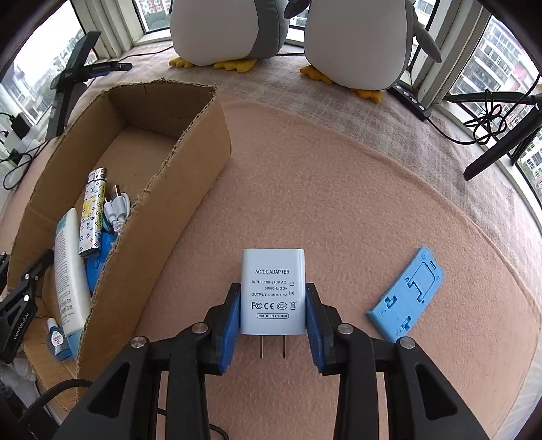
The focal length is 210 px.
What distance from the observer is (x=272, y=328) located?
0.334ft

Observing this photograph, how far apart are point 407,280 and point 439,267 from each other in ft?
0.126

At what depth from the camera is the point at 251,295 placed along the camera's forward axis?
0.108 metres

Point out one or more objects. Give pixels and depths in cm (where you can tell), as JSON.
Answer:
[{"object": "blue plastic stand", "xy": [406, 294], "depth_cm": 12.5}, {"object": "tripod leg", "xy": [494, 149]}, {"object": "box", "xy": [190, 182]}]

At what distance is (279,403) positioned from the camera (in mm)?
108

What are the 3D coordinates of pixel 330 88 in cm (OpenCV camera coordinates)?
(6.8, -16.7, 19.5)

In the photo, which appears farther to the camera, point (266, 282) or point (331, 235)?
point (331, 235)

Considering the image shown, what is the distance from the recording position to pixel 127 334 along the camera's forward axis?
0.115 meters

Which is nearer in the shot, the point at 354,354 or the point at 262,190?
the point at 354,354

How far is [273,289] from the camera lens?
10.9 cm

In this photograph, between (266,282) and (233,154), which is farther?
(233,154)

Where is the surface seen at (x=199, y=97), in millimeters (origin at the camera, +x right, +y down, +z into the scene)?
(-51, -94, 118)

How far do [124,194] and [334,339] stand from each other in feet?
0.623

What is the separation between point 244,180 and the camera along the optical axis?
164mm

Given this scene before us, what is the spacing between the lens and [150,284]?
0.447 feet

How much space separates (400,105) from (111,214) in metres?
0.332

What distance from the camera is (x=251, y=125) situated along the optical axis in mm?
181

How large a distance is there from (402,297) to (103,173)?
0.907ft
